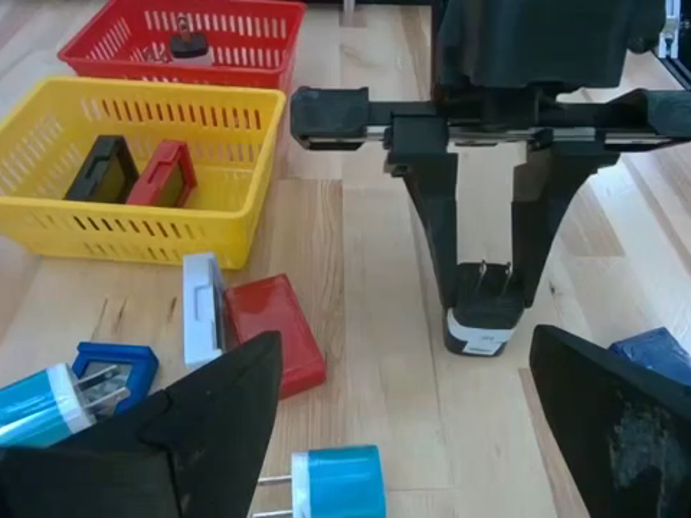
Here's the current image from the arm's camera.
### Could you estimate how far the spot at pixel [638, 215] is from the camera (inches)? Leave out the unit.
12.1

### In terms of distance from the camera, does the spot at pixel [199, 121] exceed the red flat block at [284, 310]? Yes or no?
yes

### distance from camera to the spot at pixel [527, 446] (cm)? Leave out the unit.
20.9

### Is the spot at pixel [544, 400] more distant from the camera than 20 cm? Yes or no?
no

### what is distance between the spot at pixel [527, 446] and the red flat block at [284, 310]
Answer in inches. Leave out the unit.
5.2

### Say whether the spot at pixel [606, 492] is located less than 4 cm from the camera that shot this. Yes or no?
no

